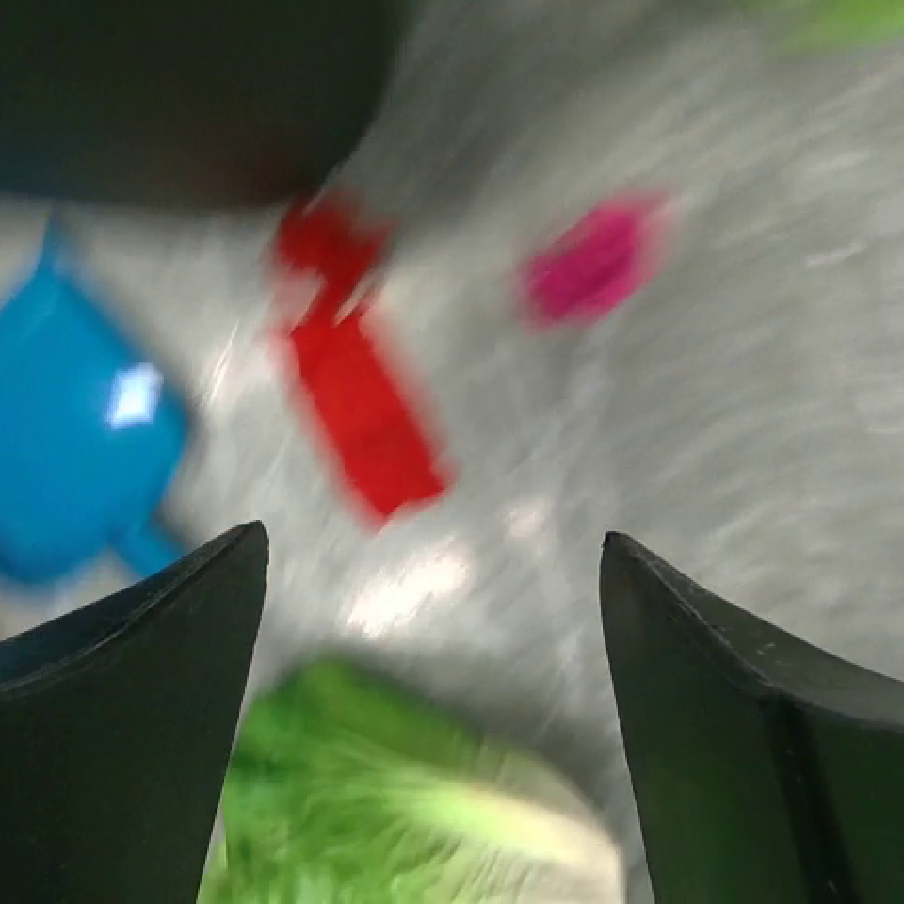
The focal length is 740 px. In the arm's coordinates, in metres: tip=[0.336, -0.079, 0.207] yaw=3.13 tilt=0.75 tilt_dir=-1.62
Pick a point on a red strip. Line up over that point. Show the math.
Red strip: at (387, 460)
Where the gripper would land: (440, 439)
Gap right in the picture ≈ -0.025 m
Gap up in the picture ≈ -0.009 m
Picture right, in the arm's axes = (cos(yaw), sin(yaw)) = (cos(3.13), sin(3.13)) = (-1.000, 0.012)
Picture up, in the arm's axes = (-sin(yaw), cos(yaw)) = (-0.012, -1.000)
Move = gap right * picture right + gap up * picture up = -0.025 * (-1.000, 0.012) + (-0.009) * (-0.012, -1.000) = (0.025, 0.009) m
New position = tip + move = (0.336, -0.079) + (0.025, 0.009) = (0.361, -0.070) m
Distance to move = sqrt(0.025^2 + 0.009^2) = 0.027 m
Lined up before the move (within 0.02 m)? 0.027 >= 0.02, so no
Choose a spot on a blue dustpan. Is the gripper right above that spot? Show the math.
Blue dustpan: at (40, 447)
Where the gripper would land: (440, 439)
Gap right in the picture ≈ -0.182 m
Gap up in the picture ≈ -0.003 m
Picture right, in the arm's axes = (cos(yaw), sin(yaw)) = (cos(3.13), sin(3.13)) = (-1.000, 0.012)
Picture up, in the arm's axes = (-sin(yaw), cos(yaw)) = (-0.012, -1.000)
Move = gap right * picture right + gap up * picture up = -0.182 * (-1.000, 0.012) + (-0.003) * (-0.012, -1.000) = (0.182, 0.001) m
New position = tip + move = (0.336, -0.079) + (0.182, 0.001) = (0.518, -0.078) m
Distance to move = sqrt(0.182^2 + 0.001^2) = 0.182 m
Lined up (within 0.02 m)? 0.182 >= 0.02, so no
